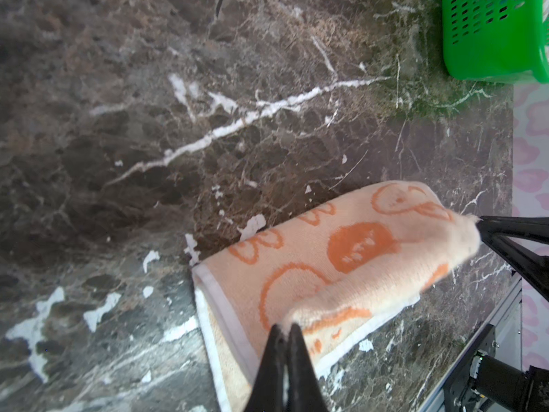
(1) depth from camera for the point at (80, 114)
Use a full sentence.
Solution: The z-distance from the camera to the point at (80, 114) is 4.9 inches.
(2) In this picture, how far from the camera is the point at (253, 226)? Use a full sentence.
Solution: Along the camera's viewing axis, the point at (253, 226) is 7.0 inches out.
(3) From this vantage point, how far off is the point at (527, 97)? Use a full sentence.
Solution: The distance from the camera to the point at (527, 97) is 19.2 inches.
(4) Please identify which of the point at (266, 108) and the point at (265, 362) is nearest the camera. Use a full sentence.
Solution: Comparing the point at (266, 108) with the point at (265, 362), the nearer to the camera is the point at (265, 362).
